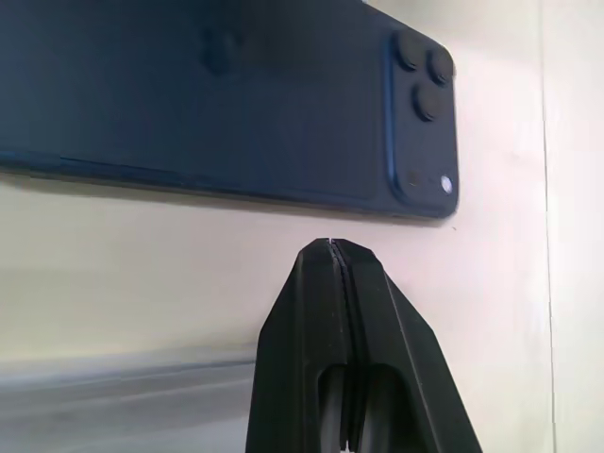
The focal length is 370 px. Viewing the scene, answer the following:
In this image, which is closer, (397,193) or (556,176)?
(397,193)

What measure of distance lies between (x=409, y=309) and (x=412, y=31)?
13.4 cm

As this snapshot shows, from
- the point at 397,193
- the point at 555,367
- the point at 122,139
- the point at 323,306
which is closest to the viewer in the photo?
the point at 323,306

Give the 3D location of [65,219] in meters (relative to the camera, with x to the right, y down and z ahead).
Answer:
(-0.060, -0.002, 0.095)

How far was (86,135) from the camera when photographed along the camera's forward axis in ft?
0.30

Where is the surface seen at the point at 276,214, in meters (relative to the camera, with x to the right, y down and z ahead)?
(-0.007, -0.004, 0.124)

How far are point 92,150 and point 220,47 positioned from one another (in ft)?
0.16

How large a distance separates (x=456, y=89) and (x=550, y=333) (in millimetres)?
145

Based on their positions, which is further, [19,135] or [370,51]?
[370,51]

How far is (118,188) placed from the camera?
101 millimetres

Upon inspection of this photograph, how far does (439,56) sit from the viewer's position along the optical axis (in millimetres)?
163

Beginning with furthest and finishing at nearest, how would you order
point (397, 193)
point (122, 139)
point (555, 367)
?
1. point (555, 367)
2. point (397, 193)
3. point (122, 139)

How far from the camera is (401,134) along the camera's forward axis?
14.9 cm

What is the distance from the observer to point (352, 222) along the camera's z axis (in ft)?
0.47

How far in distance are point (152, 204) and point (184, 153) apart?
17 millimetres

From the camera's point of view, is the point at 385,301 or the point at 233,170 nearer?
the point at 385,301

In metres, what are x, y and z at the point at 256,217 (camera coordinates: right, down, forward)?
(-0.013, -0.003, 0.120)

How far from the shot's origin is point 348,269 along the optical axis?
0.07m

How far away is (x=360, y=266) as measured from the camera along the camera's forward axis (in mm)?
75

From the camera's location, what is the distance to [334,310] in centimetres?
6.5

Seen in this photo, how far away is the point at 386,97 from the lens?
14.9 cm

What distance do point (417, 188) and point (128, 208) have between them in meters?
0.11
